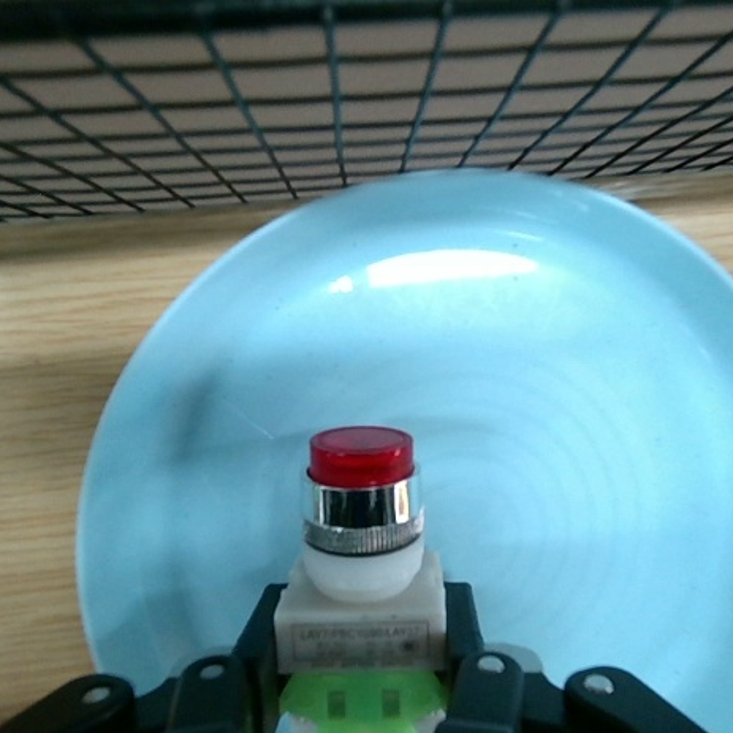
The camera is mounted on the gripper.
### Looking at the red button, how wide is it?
~0.023 m

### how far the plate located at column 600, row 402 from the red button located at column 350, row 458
~0.092 m

